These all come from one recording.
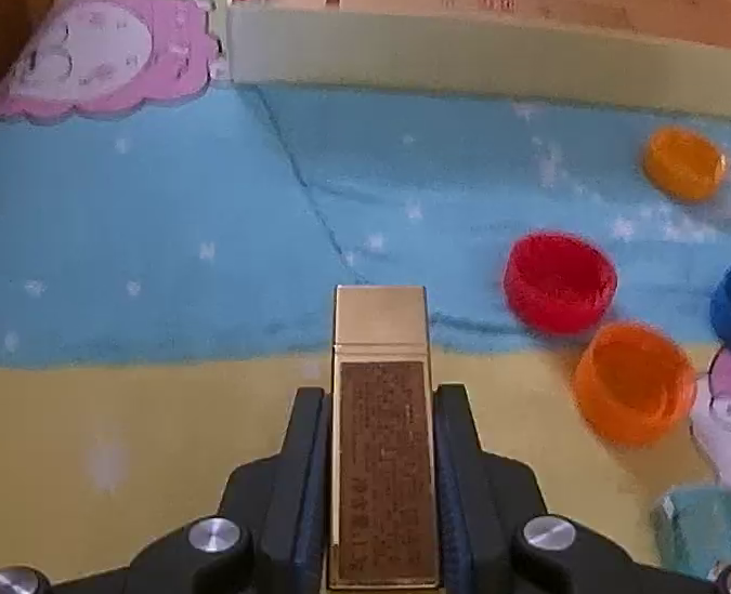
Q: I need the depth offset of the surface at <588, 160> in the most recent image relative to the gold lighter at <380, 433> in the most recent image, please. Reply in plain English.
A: The camera's distance to the surface at <588, 160> in the most recent image is greater than its distance to the gold lighter at <380, 433> in the most recent image by 4.4 in.
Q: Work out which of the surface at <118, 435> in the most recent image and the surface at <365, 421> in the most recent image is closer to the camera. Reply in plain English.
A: Looking at the surface at <118, 435> in the most recent image and the surface at <365, 421> in the most recent image, the camera sits closer to the surface at <365, 421> in the most recent image.
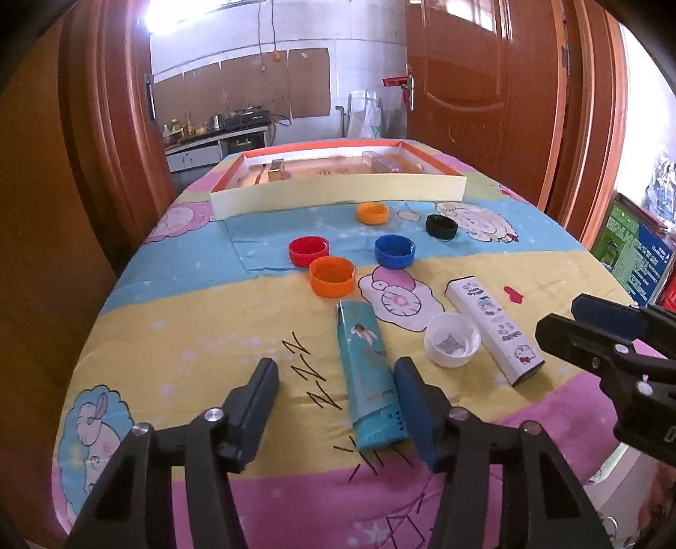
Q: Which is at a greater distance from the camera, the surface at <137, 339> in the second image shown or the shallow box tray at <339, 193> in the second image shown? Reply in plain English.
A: Of the surface at <137, 339> in the second image shown and the shallow box tray at <339, 193> in the second image shown, the more remote from the camera is the shallow box tray at <339, 193> in the second image shown.
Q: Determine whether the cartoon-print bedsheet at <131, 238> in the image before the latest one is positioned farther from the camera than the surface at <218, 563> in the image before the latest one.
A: Yes
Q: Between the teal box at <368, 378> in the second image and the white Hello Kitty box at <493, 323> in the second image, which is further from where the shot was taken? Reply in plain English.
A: Given the white Hello Kitty box at <493, 323> in the second image and the teal box at <368, 378> in the second image, the farther one from the lens is the white Hello Kitty box.
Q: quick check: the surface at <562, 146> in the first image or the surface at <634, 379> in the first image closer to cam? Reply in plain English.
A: Of the surface at <634, 379> in the first image and the surface at <562, 146> in the first image, the one nearer the lens is the surface at <634, 379> in the first image.
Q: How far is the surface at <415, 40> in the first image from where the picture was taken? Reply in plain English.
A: The surface at <415, 40> in the first image is at a depth of 8.8 in.
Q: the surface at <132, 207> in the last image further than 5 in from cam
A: Yes
